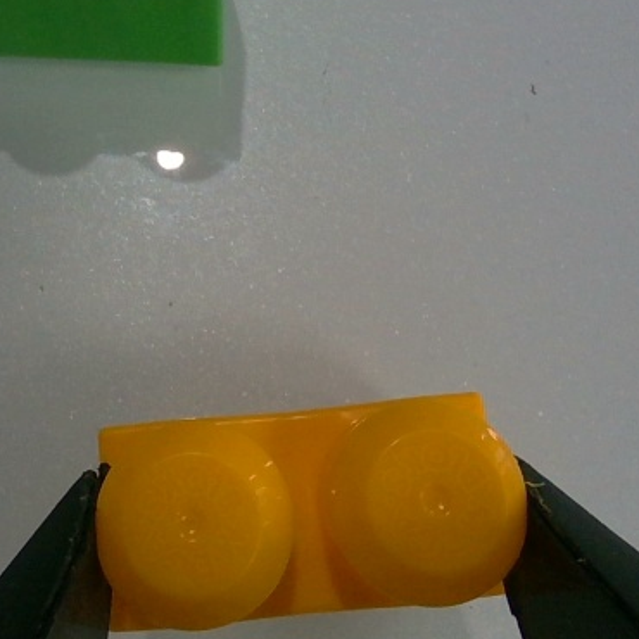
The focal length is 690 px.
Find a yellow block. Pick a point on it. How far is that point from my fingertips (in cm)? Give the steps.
Where the fingertips would meet: at (281, 464), depth: about 10.2 cm
Yellow block: at (387, 503), depth: about 8.9 cm
Ahead = object depth - fingertip depth = 8.9 - 10.2 = -1.3 cm
Right of the fingertips: about 1.3 cm
Down from the fingertips: about 0.3 cm
Straight-line distance = sqrt(ahead^2 + right^2 + down^2) = sqrt((-1.3)^2 + 1.3^2 + 0.3^2) = 1.9 cm
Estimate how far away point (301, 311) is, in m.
0.157
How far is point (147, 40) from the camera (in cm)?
15.8
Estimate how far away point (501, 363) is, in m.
0.154
